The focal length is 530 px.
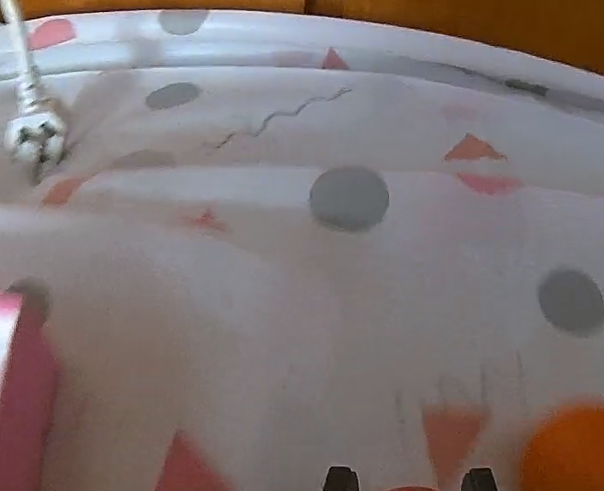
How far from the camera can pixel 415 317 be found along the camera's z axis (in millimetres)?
181

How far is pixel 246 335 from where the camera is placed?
171 millimetres

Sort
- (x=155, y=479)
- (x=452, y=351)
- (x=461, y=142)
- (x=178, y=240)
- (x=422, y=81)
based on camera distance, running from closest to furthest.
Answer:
1. (x=155, y=479)
2. (x=452, y=351)
3. (x=178, y=240)
4. (x=461, y=142)
5. (x=422, y=81)

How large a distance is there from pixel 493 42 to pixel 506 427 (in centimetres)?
25.5

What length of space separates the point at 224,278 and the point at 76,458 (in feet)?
0.262

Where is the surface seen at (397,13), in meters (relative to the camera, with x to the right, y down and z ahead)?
(0.053, -0.149, 0.308)

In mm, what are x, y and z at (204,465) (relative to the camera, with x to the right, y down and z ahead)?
(-30, 61, 140)

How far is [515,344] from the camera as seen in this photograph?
17.7cm

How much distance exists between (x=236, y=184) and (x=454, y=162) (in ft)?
0.318

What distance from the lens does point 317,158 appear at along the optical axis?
22.9cm

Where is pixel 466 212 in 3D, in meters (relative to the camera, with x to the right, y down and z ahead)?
(0.064, -0.014, 0.200)

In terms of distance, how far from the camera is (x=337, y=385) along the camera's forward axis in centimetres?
16.1

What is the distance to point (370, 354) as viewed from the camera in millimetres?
169

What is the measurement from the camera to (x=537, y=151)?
24.3cm

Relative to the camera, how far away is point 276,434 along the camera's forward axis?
148 millimetres

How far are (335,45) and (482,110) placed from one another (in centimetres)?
9.5

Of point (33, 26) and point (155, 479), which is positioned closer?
point (155, 479)

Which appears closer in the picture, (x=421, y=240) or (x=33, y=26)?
(x=421, y=240)

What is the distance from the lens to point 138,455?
0.462ft

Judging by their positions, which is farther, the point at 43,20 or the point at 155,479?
the point at 43,20

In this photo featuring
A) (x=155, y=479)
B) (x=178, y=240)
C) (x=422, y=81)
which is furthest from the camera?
(x=422, y=81)

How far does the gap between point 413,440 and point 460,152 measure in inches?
5.58

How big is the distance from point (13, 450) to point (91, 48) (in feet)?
0.825
